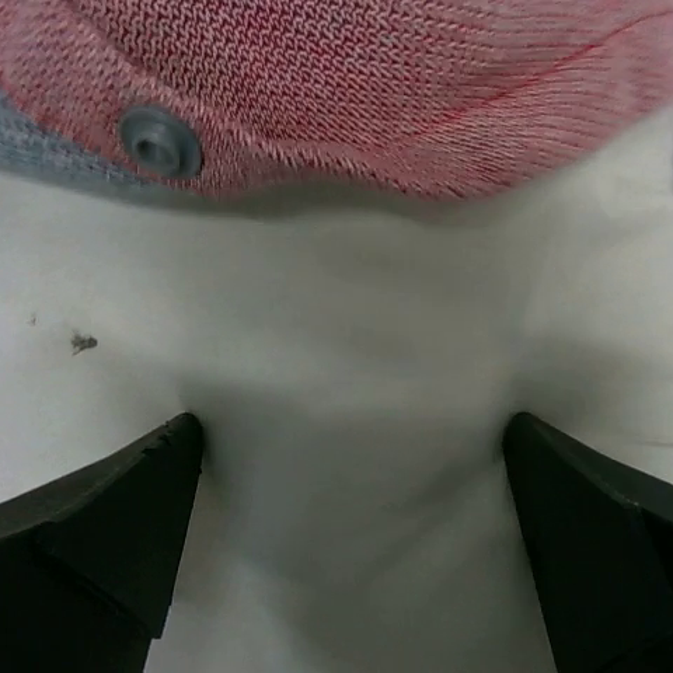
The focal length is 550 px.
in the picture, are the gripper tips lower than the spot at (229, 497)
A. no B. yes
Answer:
A
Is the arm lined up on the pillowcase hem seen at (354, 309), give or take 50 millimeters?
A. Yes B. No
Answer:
A
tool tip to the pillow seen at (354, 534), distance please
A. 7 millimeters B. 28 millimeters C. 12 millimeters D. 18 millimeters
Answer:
B
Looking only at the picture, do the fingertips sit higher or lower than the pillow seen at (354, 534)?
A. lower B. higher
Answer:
B
